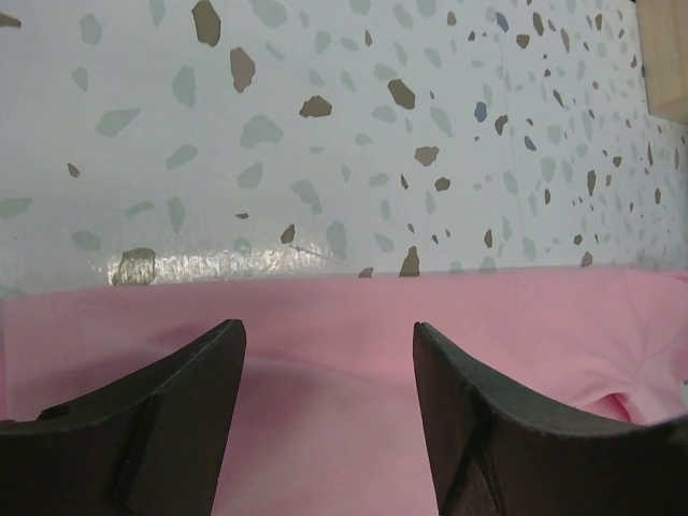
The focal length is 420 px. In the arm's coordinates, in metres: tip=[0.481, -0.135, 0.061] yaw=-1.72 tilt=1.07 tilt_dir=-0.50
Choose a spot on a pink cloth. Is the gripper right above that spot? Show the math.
Pink cloth: at (326, 435)
Where the gripper would land: (293, 328)
Gap right in the image ≈ 0.011 m
Gap up in the image ≈ -0.043 m
Image right, in the arm's axes = (cos(yaw), sin(yaw)) = (cos(-1.72), sin(-1.72)) = (-0.149, -0.989)
Image up, in the arm's axes = (-sin(yaw), cos(yaw)) = (0.989, -0.149)
Move = gap right × image right + gap up × image up = 0.011 × (-0.149, -0.989) + (-0.043) × (0.989, -0.149) = (-0.044, -0.004) m
Target = tip + move = (0.481, -0.135) + (-0.044, -0.004) = (0.437, -0.139) m
Distance to move = √((-0.044)² + (-0.004)²) = 0.044 m
Lined up (within 0.02 m)? 0.044 ≥ 0.02, so no
